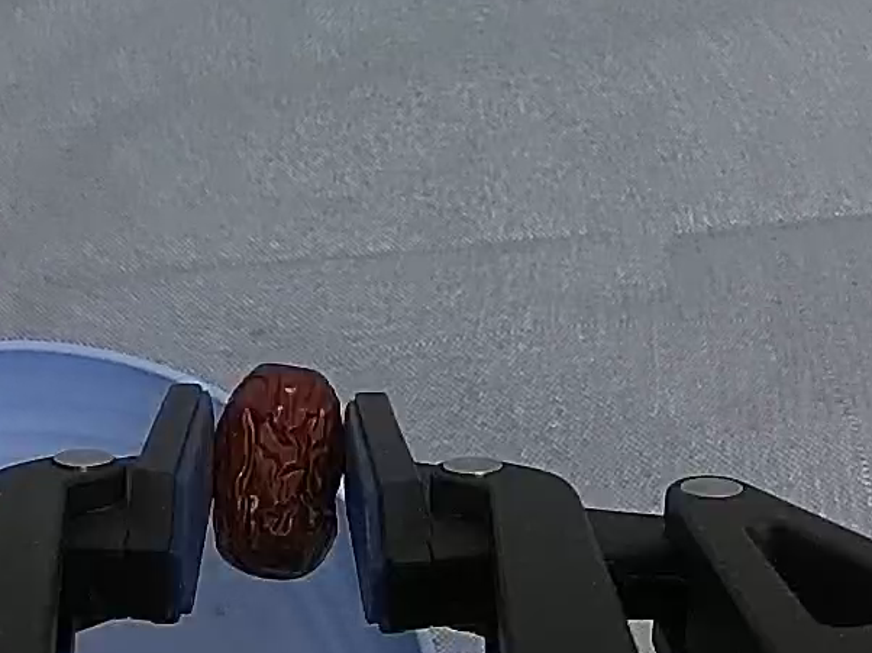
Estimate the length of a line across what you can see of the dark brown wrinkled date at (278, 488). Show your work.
True size ~ 2.8 cm
Endpoints: (278, 365), (278, 578)
Size in the image = 578 - 365 = 213 px
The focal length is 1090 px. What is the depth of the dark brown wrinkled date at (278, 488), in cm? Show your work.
Distance = focal length * true size / size in the image = 1090 * 2.8 / 213 = 14.3 cm
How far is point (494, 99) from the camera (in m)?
0.334
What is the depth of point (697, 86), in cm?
32.9
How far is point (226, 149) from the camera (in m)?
0.332
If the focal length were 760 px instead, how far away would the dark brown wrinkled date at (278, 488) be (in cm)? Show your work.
Distance = focal length * true size / size in the image = 760 * 2.8 / 213 = 10.0 cm
